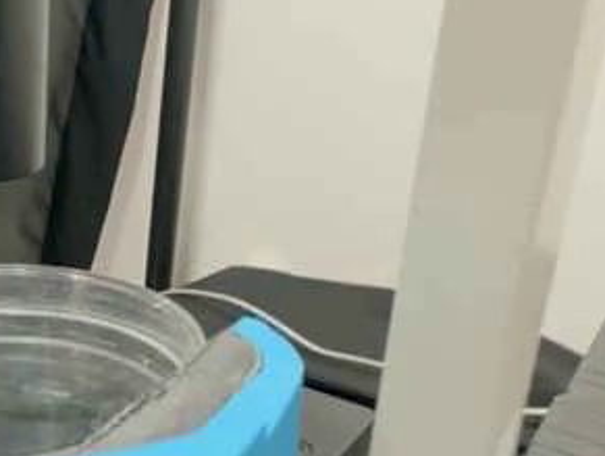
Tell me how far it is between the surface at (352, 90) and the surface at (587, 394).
About 0.65 meters.
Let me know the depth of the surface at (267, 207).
The surface at (267, 207) sits about 1.11 meters away.
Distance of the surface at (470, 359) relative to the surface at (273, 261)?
Around 0.95 meters, point to point.
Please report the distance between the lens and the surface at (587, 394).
Looks like 0.43 meters.
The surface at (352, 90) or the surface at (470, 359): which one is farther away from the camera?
I think the surface at (352, 90).
